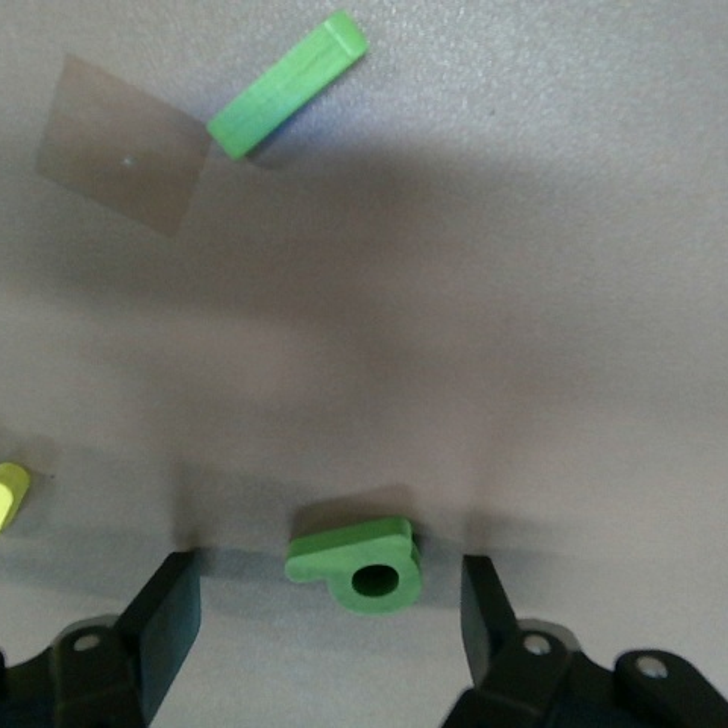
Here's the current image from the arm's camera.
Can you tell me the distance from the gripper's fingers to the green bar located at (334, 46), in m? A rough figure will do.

About 0.13 metres.

